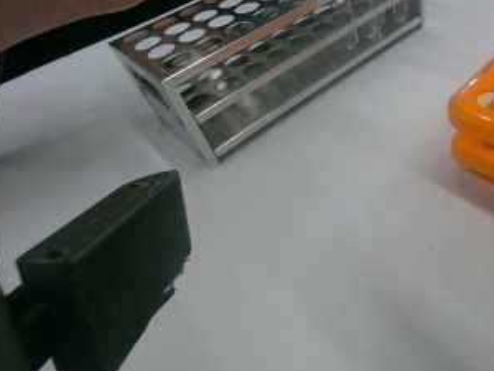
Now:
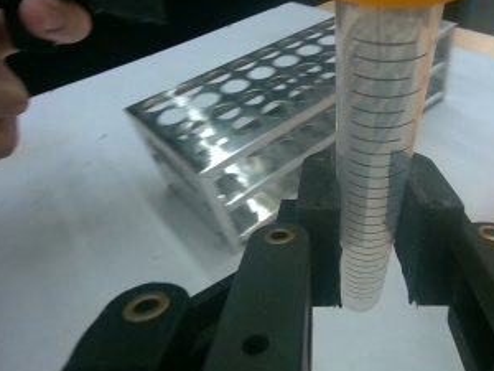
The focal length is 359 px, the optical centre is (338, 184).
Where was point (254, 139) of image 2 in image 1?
[214, 51]
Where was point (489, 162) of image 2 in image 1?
[459, 76]
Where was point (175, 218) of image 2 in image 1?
[164, 145]
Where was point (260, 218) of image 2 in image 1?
[236, 134]
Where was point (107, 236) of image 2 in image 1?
[108, 163]
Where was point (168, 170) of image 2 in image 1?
[153, 100]
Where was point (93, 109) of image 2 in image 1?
[101, 67]
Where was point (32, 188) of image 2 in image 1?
[48, 133]
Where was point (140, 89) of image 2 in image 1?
hidden
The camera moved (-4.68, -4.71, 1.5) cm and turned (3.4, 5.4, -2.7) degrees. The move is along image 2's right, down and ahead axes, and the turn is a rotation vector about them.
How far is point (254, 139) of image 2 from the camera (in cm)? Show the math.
In image 1: (214, 51)
Lens distortion: small
Without the rotation = (214, 51) rotated by (-3.4, -5.4, 2.7) degrees = (184, 64)
Parallax in y = 64 − 139 = -75 px
Pixels from centre = 64 − 184 = -120 px
Depth = (focal length × move down − pixels from centre × move ahead) / parallax = (359 × (-4.71) − (-120) × 1.5) / (-75) = (-1690.89 − (-180)) / (-75) = -1510.89 / (-75) = 20.1 cm
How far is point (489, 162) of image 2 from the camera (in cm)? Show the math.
In image 1: (459, 76)
Lens distortion: small
Without the rotation = (459, 76) rotated by (-3.4, -5.4, 2.7) degrees = (425, 106)
Parallax in x = 425 − 489 = -64 px
Pixels from centre = 425 − 338 = 87 px
Depth = (focal length × move right − pixels from centre × move ahead) / parallax = (359 × (-4.68) − 87 × 1.5) / (-64) = (-1680.12 − 130.5) / (-64) = -1810.62 / (-64) = 28.3 cm
